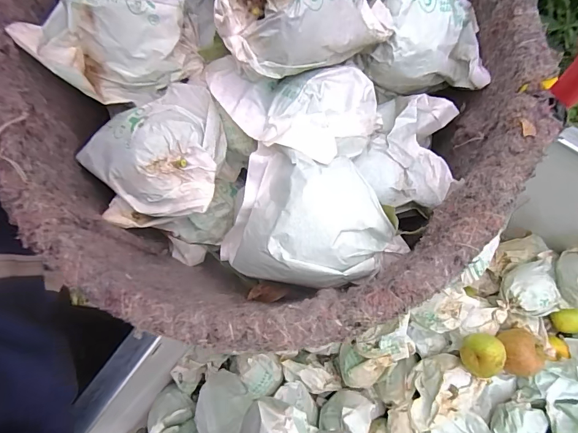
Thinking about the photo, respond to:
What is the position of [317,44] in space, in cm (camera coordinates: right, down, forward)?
(2.0, -11.9, 26.1)

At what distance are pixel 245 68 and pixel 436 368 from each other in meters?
0.558

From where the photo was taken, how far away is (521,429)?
1.816ft

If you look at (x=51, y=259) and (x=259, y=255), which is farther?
(x=259, y=255)

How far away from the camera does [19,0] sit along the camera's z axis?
0.860 feet

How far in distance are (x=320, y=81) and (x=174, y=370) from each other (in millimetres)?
600

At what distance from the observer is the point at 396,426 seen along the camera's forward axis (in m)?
0.667

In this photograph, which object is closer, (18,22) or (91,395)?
(18,22)

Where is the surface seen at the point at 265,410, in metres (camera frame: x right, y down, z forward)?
(-0.026, 0.223, 0.433)

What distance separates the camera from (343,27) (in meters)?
0.260

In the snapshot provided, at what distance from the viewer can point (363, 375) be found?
2.136 ft

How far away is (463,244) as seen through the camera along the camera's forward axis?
22.0cm

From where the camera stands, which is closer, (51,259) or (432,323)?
(51,259)

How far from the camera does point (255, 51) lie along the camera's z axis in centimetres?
27.1

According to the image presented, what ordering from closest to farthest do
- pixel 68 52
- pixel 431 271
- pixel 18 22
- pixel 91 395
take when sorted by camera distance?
pixel 431 271 < pixel 18 22 < pixel 68 52 < pixel 91 395

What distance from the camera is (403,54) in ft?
0.975

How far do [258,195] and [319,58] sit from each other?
0.108 meters

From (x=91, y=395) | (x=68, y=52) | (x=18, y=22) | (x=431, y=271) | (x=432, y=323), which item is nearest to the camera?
(x=431, y=271)

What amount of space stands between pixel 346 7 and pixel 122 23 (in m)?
0.166

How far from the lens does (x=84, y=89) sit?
29.4 cm

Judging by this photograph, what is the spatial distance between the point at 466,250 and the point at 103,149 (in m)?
0.262

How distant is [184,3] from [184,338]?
0.269m

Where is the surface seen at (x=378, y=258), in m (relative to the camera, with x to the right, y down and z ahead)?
(0.062, 0.029, 0.258)
